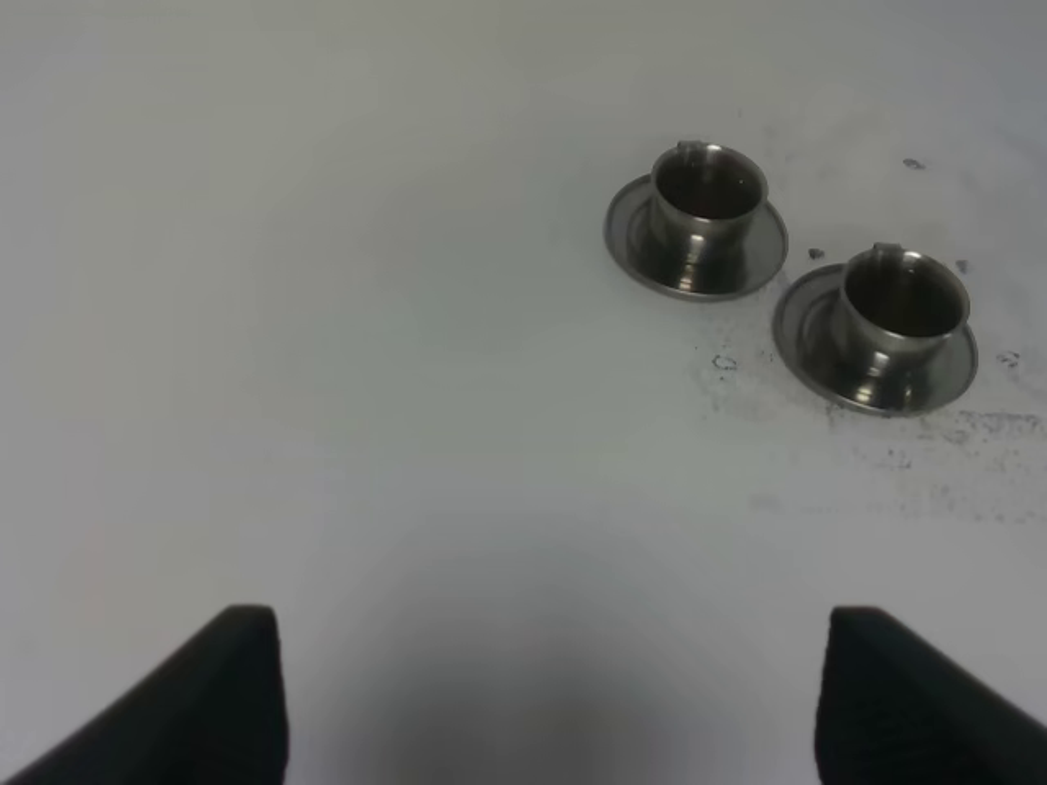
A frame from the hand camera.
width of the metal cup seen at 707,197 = 5.3 cm.
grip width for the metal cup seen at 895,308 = 6.1 cm.
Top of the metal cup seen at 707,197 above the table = 4.1 cm.
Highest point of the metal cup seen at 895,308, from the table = 4.2 cm.
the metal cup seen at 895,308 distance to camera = 46.5 cm.
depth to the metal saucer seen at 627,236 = 51.2 cm.
